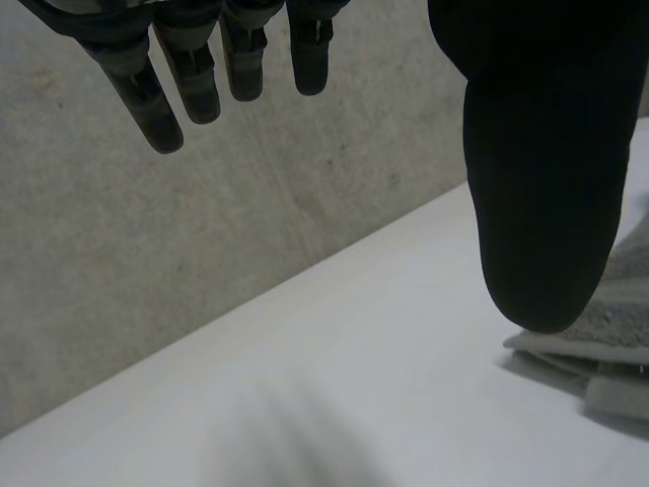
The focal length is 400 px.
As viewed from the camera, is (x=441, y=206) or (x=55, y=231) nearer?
(x=55, y=231)

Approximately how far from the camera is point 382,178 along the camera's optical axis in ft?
2.490

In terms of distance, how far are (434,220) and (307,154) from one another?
246 mm

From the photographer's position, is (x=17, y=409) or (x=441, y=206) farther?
(x=441, y=206)

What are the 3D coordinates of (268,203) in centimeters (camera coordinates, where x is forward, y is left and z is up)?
(67.1, 9.6, 7.3)

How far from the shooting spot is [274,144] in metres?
0.668

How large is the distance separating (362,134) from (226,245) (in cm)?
31.9

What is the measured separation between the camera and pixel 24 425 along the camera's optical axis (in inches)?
21.64

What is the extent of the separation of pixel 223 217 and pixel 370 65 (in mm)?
389

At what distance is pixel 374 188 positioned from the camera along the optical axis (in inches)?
29.65

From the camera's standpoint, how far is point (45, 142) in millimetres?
537

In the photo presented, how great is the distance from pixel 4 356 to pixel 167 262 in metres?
0.243

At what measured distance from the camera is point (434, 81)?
2.595 ft

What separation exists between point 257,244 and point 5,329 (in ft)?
1.198

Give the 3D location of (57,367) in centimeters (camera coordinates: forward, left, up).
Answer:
(56.3, 38.2, -17.3)

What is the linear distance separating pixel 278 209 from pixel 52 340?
0.383m

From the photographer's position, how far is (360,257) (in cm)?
65.8

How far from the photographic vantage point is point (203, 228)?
0.631 metres

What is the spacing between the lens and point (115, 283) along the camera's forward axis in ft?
1.920

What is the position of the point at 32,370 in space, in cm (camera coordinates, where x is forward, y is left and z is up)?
(55.1, 40.9, -17.3)

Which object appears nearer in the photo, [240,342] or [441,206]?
[240,342]
